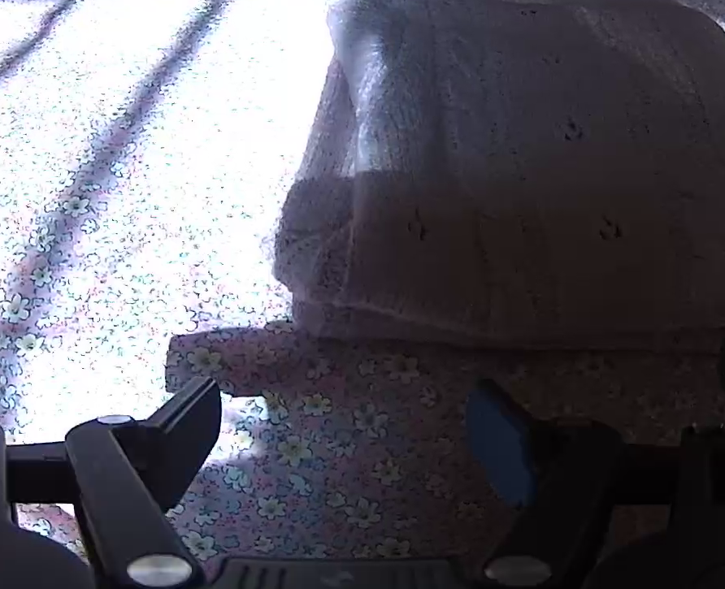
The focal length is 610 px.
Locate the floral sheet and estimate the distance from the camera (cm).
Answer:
[17, 244], 22.3 cm

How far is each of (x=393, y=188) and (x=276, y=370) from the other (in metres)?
0.071

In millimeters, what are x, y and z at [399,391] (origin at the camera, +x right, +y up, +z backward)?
(12, -31, -192)

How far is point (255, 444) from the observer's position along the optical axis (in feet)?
0.594

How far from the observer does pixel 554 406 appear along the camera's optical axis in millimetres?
189

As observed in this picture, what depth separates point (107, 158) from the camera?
25.3 centimetres

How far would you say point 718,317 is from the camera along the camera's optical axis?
174mm

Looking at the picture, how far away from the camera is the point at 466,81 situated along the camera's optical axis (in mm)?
184

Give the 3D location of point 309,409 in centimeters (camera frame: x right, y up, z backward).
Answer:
(-1.6, -3.6, -18.9)

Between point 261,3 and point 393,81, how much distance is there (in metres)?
0.201

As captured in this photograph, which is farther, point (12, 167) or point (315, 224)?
point (12, 167)

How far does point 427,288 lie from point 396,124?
49mm

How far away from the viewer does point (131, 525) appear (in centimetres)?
7.0

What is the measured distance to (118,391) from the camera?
0.617 ft

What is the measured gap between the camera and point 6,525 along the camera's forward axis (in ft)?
0.206

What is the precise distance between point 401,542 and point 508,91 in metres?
0.141

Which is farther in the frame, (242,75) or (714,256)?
(242,75)

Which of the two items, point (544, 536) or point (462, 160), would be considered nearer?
point (544, 536)
